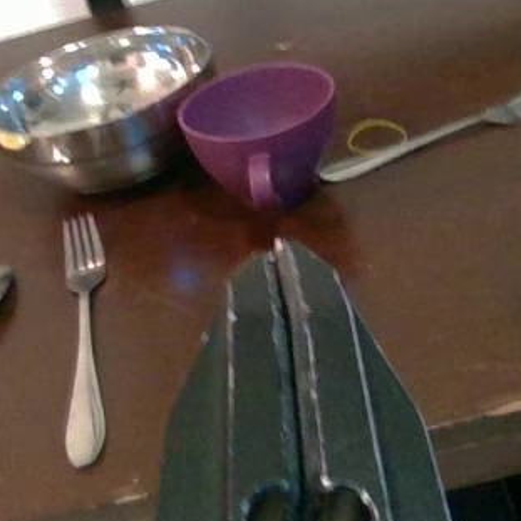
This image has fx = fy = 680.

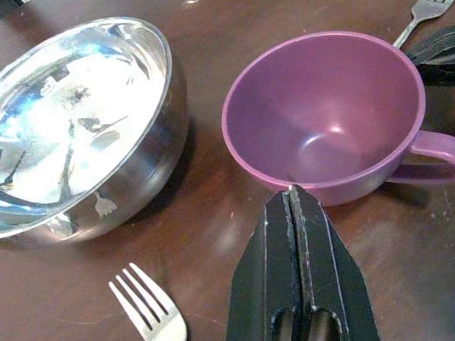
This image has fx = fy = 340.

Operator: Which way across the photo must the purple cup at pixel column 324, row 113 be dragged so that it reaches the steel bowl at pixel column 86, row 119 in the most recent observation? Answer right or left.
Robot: left
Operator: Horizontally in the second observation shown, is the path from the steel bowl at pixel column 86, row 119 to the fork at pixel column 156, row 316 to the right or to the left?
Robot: right
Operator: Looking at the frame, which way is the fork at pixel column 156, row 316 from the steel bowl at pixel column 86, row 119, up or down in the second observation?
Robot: down
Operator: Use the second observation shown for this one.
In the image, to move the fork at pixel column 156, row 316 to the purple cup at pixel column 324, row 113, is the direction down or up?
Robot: up
